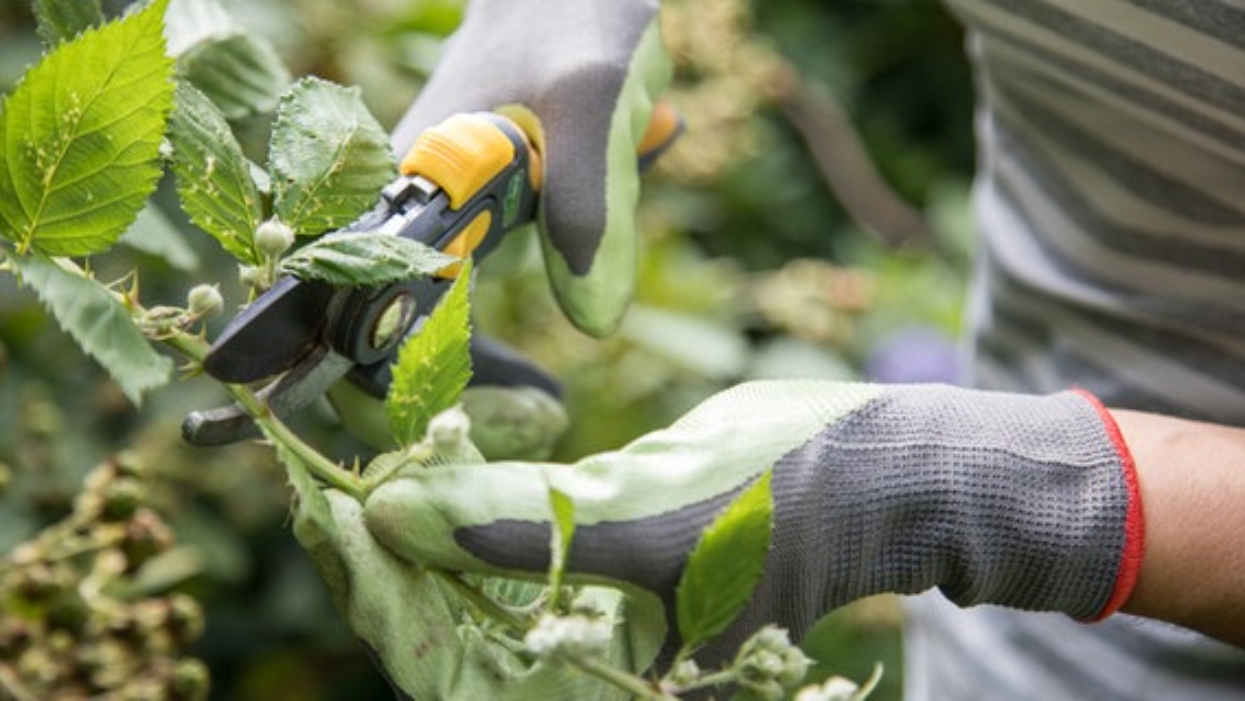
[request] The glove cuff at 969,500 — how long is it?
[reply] Approximately 10.1 centimeters
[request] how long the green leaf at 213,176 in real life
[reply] Approximately 5.0 centimeters
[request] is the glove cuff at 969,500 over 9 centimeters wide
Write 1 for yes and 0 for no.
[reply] 0
